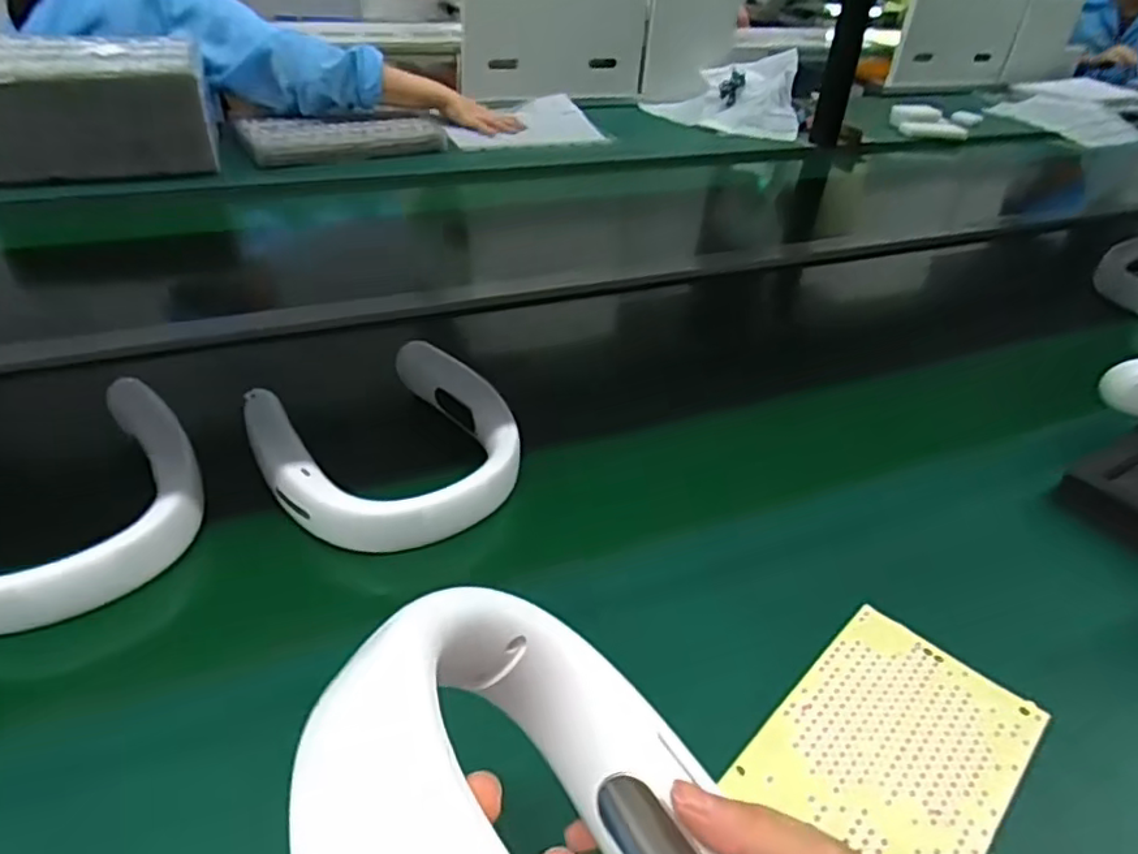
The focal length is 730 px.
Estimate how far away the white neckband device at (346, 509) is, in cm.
57.3
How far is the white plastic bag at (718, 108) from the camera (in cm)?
154.1
